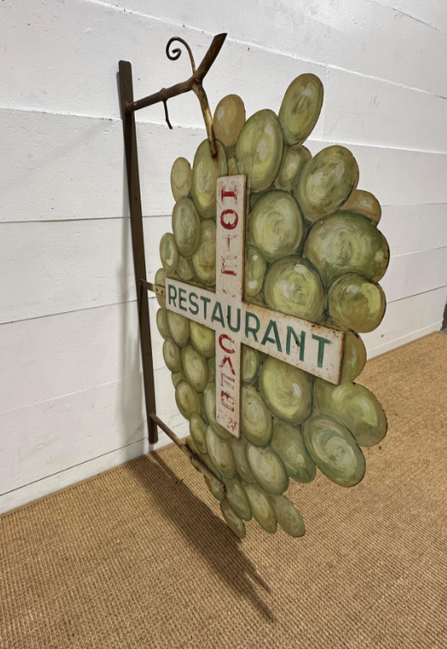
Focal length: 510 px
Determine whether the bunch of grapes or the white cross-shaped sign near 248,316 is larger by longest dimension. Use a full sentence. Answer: Between the bunch of grapes and the white cross-shaped sign near 248,316, the physically larger object is the bunch of grapes.
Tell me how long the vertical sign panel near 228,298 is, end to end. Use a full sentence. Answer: The real-world length of the vertical sign panel near 228,298 comes to approximately 58.6 cm.
